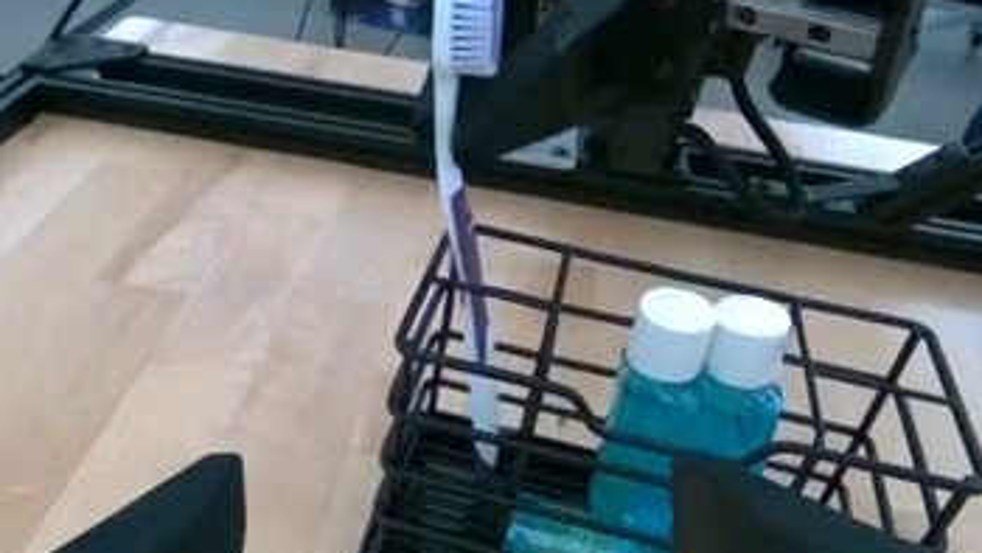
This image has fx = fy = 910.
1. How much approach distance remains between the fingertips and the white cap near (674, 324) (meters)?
I'd say 0.151 meters.
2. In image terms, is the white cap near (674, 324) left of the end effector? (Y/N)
N
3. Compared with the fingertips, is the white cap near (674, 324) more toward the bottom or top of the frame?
The white cap near (674, 324) is closer to the top edge than the fingertips.
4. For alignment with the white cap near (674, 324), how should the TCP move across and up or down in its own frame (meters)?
You'd move 0.078 meters right and 0.035 meters down.
